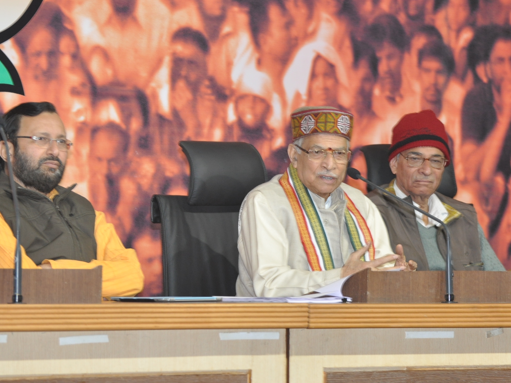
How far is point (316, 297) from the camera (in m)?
7.604
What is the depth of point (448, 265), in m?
7.596
